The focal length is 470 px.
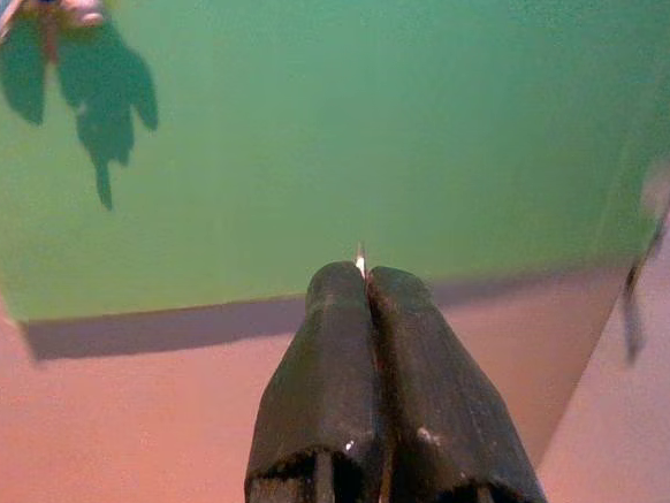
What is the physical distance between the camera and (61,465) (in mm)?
463

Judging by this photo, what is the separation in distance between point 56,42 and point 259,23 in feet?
0.409

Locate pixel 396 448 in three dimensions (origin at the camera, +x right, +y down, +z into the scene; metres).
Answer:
(0.008, 0.026, 0.061)

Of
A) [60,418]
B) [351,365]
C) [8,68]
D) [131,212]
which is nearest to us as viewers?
[351,365]

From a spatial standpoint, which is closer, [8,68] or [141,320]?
[8,68]

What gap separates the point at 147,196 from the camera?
34.0 centimetres

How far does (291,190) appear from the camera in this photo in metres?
0.372

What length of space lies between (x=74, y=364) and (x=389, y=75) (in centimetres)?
36.1

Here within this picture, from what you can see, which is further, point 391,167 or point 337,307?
point 391,167

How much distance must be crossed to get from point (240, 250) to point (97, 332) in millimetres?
143

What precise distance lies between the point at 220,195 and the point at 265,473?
316mm

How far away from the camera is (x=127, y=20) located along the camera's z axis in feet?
0.930

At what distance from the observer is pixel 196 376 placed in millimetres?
450

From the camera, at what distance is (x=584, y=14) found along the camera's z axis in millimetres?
368

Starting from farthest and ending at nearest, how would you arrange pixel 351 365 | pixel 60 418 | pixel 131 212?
pixel 60 418 > pixel 131 212 > pixel 351 365

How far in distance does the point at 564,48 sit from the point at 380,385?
0.405 m

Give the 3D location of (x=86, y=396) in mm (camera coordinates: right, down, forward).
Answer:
(-231, 135, 427)

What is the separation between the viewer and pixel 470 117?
38.6 centimetres

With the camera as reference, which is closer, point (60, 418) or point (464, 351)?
point (464, 351)

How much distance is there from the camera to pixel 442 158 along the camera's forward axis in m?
0.396

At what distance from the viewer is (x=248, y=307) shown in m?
0.424

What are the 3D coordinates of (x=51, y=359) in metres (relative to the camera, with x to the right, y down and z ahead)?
(-0.245, 0.094, 0.396)
